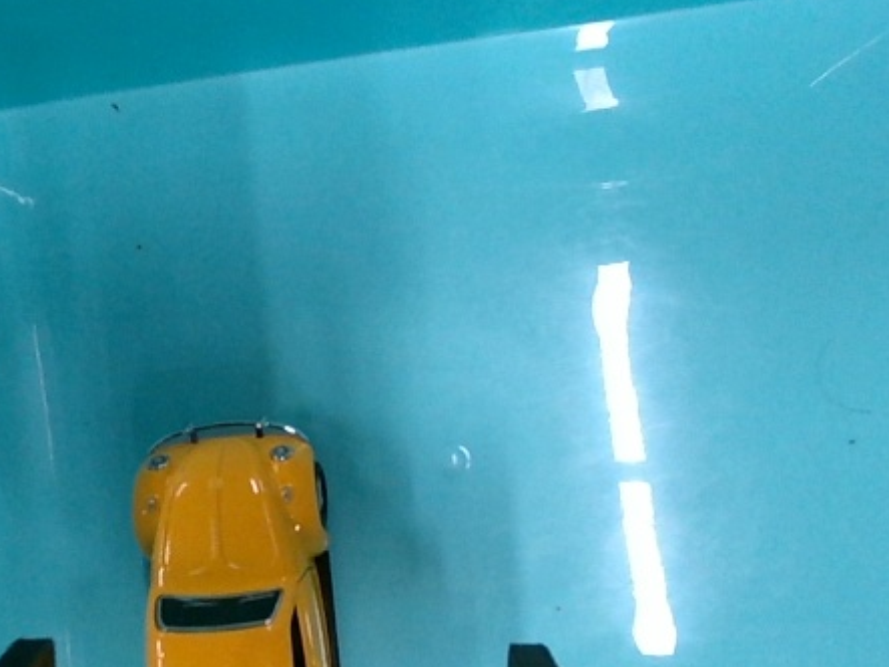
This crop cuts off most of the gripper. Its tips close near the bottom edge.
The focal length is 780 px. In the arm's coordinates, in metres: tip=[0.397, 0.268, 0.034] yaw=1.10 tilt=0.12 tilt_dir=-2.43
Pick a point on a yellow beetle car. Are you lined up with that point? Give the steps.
Yellow beetle car: pixel (231, 497)
Where the gripper would land: (284, 660)
Error right in the picture ≈ -0.013 m
Error up in the picture ≈ 0.033 m
Picture right, in the arm's axes = (cos(yaw), sin(yaw)) = (cos(1.10), sin(1.10)) = (0.454, 0.891)
Picture up, in the arm's axes = (-sin(yaw), cos(yaw)) = (-0.891, 0.454)
Move = error right * picture right + error up * picture up = -0.013 * (0.454, 0.891) + 0.033 * (-0.891, 0.454) = (-0.035, 0.003) m
Target = tip + move = (0.397, 0.268) + (-0.035, 0.003) = (0.362, 0.271) m
Length of the move = sqrt((-0.035)^2 + 0.003^2) = 0.035 m
Lined up (within 0.02 m)? 0.035 >= 0.02, so no
